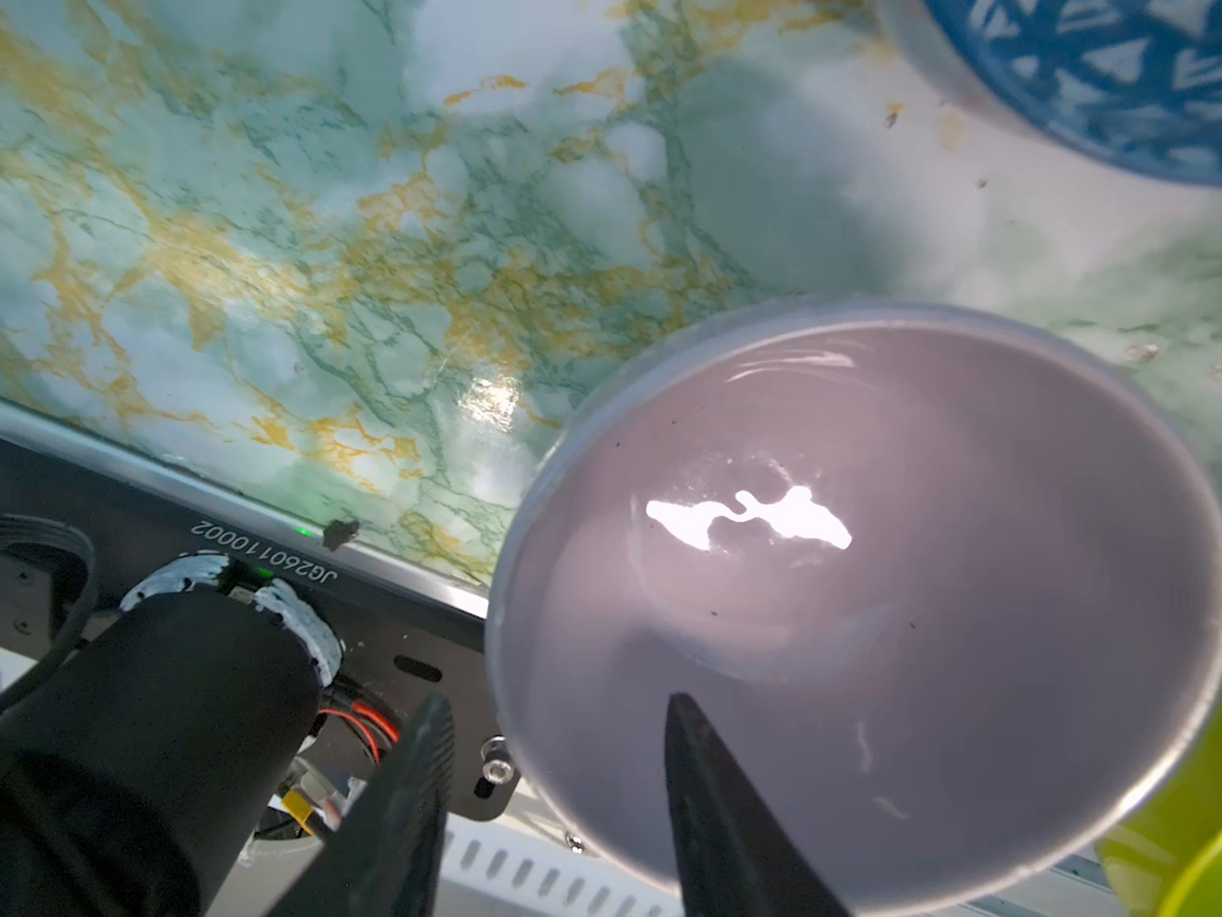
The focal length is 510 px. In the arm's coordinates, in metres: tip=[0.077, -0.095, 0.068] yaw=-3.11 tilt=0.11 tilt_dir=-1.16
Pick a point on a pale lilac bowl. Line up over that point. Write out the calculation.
Pale lilac bowl: at (864, 595)
Going straight down, the gripper lands at: (551, 638)
Gap right in the image ≈ 0.080 m
Gap up in the image ≈ -0.005 m, ignoring height (the point only appears above the landing spot because of the viewpoint)
Image right, in the arm's axes = (cos(yaw), sin(yaw)) = (cos(-3.11), sin(-3.11)) = (-1.000, -0.032)
Image up, in the arm's axes = (-sin(yaw), cos(yaw)) = (0.032, -1.000)
Move = gap right · image right + gap up · image up = 0.080 · (-1.000, -0.032) + (-0.005) · (0.032, -1.000) = (-0.080, 0.002) m
New position = tip + move = (0.077, -0.095) + (-0.080, 0.002) = (-0.003, -0.093) m
Distance to move = √((-0.080)² + 0.002²) = 0.080 m
Lined up before moving (within 0.02 m)? 0.080 ≥ 0.02, so no
